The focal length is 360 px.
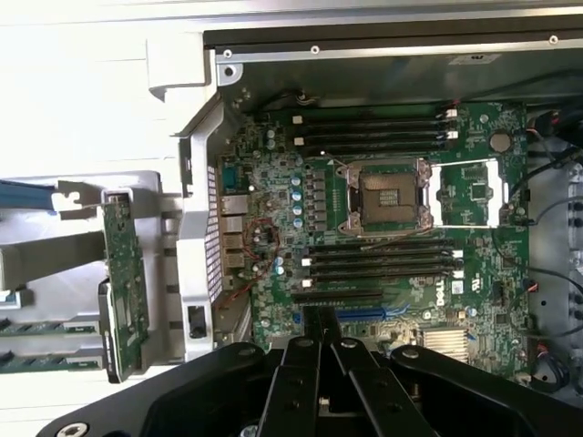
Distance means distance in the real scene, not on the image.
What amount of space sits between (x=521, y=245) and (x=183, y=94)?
13.61 inches

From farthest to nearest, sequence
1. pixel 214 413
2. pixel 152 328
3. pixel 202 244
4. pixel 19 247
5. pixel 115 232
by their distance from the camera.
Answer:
1. pixel 152 328
2. pixel 115 232
3. pixel 19 247
4. pixel 202 244
5. pixel 214 413

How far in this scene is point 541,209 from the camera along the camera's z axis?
36.5 centimetres

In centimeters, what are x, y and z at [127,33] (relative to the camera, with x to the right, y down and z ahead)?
(-16.6, -19.3, 36.1)

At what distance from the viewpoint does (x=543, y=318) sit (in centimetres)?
37.5

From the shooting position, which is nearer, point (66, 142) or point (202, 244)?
point (202, 244)

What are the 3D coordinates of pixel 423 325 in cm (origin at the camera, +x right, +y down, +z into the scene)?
(13.4, 10.5, 36.3)

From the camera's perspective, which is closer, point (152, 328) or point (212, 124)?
point (212, 124)

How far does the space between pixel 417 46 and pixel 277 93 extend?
12.7cm

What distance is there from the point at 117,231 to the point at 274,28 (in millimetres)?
214

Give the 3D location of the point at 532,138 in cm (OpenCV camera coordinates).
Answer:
(23.9, -8.3, 35.2)

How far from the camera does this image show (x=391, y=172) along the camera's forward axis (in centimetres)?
35.3

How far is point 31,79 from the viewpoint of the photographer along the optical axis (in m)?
0.367

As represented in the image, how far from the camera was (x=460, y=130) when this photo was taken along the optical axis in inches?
13.86

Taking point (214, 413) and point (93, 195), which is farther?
point (93, 195)

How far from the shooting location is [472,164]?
0.354 metres

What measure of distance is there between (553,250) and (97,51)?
0.515 meters

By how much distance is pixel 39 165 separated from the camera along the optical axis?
372 millimetres

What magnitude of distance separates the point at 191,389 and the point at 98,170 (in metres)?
0.350

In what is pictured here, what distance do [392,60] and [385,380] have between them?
19.7 centimetres

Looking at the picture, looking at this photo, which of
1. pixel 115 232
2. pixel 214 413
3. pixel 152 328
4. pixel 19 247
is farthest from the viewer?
pixel 152 328

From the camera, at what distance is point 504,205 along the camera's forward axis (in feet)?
1.001

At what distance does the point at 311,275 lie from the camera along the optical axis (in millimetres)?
349
